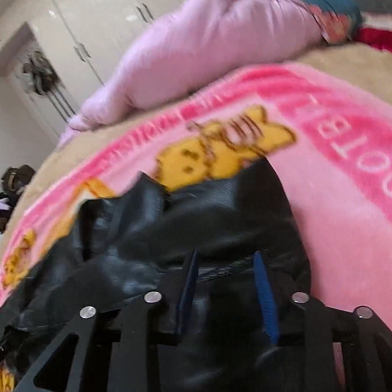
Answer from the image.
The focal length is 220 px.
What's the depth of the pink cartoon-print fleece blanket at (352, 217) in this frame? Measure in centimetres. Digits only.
14.0

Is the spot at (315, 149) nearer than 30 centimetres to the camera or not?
Yes

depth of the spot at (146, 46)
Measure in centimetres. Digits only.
52.0

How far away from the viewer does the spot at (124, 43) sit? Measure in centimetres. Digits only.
185.9

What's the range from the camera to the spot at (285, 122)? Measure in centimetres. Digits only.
26.7

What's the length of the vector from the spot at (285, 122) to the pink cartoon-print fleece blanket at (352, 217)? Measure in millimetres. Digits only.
174

